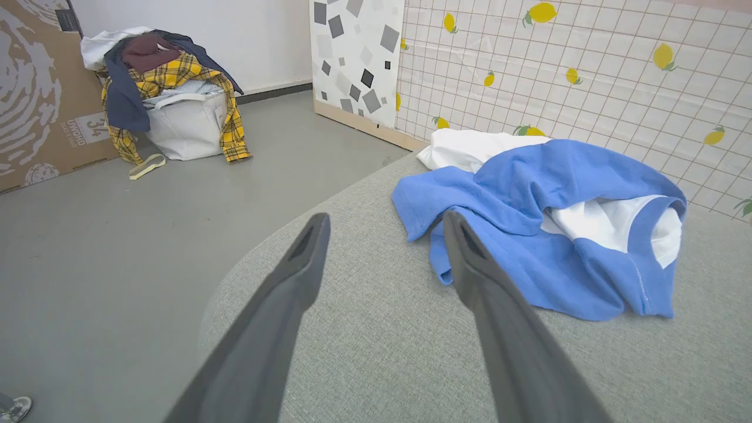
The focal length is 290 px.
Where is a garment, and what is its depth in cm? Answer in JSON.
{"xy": [529, 235], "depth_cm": 27.3}
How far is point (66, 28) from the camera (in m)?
0.844
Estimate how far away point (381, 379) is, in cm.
18.3
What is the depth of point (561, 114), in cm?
81.8
